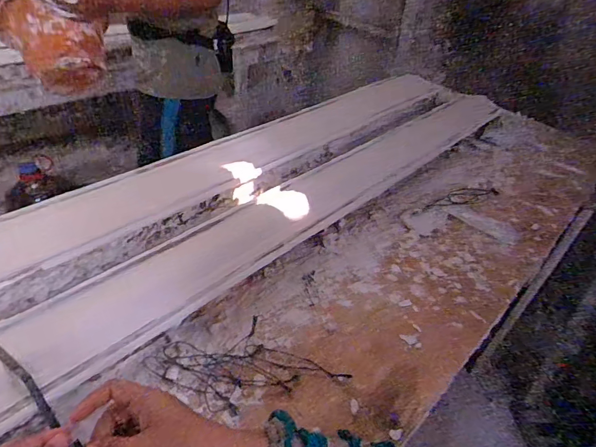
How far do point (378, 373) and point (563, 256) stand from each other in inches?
23.30

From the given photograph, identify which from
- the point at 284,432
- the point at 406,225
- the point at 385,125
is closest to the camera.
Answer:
the point at 284,432

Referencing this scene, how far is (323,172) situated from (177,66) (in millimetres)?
728

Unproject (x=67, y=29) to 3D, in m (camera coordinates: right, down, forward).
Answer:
(-0.540, -0.455, 0.956)

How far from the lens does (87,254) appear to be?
1.958ft

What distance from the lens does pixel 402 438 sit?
476 millimetres

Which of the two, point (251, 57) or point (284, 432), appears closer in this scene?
point (284, 432)

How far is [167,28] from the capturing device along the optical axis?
1180mm

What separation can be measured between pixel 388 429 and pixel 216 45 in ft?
3.748

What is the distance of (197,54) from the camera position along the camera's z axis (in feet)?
4.049

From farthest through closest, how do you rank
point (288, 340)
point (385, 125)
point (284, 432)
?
point (385, 125)
point (288, 340)
point (284, 432)

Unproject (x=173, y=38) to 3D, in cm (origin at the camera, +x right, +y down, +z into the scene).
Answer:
(-36.6, -54.4, 119.7)

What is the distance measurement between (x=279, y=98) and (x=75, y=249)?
1.334 meters

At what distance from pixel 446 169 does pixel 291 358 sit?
2.050 feet

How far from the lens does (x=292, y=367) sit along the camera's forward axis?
519 mm

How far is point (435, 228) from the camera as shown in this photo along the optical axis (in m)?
0.771

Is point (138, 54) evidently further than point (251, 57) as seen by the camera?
No

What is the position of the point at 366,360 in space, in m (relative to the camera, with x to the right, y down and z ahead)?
(0.092, 0.182, 0.544)

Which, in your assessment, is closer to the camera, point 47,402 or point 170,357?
point 47,402

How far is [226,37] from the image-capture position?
4.048 feet

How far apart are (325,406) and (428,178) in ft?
2.196

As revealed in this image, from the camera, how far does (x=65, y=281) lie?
58.7 centimetres

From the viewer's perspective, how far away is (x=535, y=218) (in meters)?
0.813
